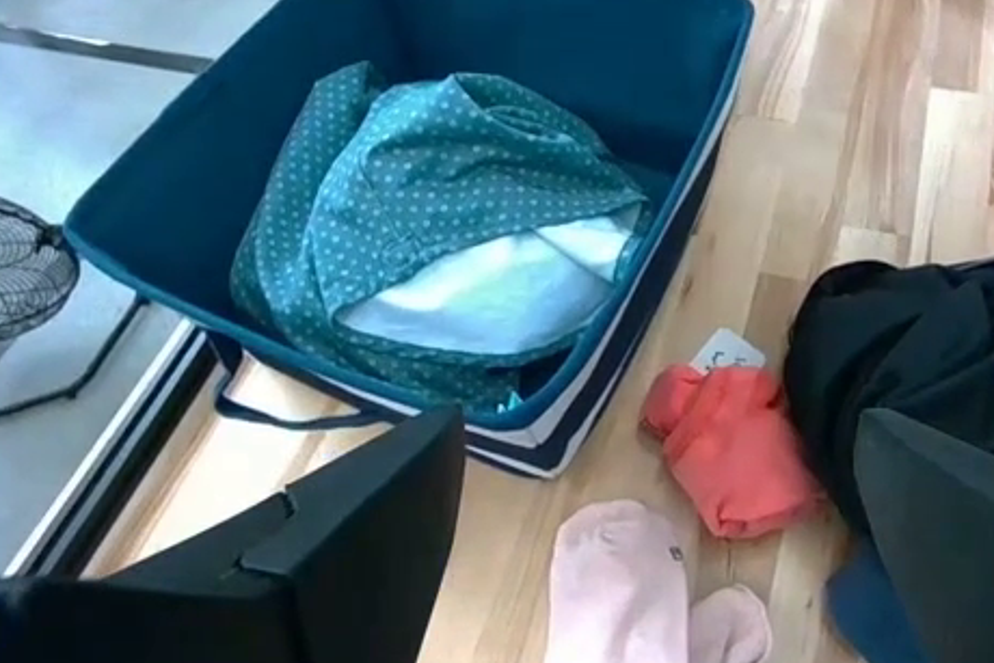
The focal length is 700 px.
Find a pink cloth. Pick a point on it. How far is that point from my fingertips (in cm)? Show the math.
Where the fingertips would meet: at (664, 453), depth: about 11.0 cm
Pink cloth: at (645, 655), depth: about 31.6 cm
Forward = object depth - fingertip depth = 31.6 - 11.0 = 20.6 cm
Right of the fingertips: about 1.1 cm
Down from the fingertips: about 12.8 cm
Total distance = sqrt(forward^2 + right^2 + down^2) = sqrt(20.6^2 + 1.1^2 + 12.8^2) = 24.3 cm
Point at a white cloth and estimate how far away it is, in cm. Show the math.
Location: (511, 292)
Edges: (374, 336), (616, 263)
Span in pixels = sqrt((616 - 374)^2 + (336 - 263)^2) = 253 px
True span: about 13.5 cm
Distance from the camera = focal length * true span / span in pixels = 700 * 13.5 / 253 = 37.4 cm
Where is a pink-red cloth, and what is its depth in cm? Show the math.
Location: (716, 413)
Edges: (699, 372), (760, 533)
Span in pixels = sqrt((760 - 699)^2 + (533 - 372)^2) = 172 px
True span: about 9.0 cm
Distance from the camera = focal length * true span / span in pixels = 700 * 9.0 / 172 = 36.6 cm
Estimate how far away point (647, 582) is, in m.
0.349
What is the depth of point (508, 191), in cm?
37.5
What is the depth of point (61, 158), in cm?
206.5
